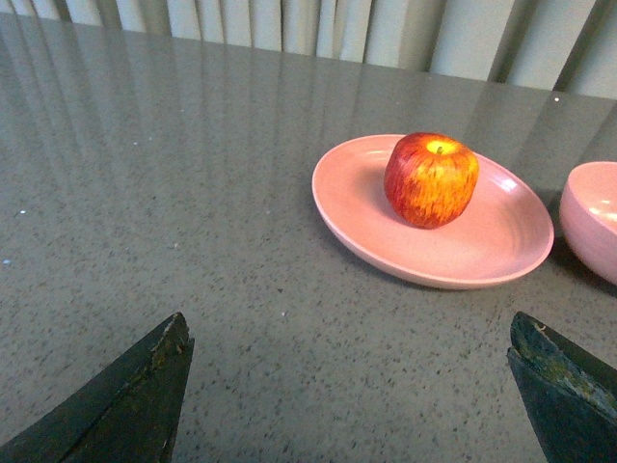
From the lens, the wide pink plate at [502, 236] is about 12.5 in away.
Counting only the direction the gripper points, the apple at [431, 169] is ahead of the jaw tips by 7.4 in.
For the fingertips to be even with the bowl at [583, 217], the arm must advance 6.4 in.
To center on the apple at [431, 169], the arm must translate right.
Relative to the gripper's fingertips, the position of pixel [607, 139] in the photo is higher.
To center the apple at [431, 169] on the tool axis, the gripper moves 3.2 in to the right and 1.1 in down.
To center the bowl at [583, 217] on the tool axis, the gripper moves 7.4 in to the right and 2.1 in down.
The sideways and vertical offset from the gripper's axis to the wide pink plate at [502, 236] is 6.0 in to the right and 3.5 in down.
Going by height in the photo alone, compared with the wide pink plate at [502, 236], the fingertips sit lower.
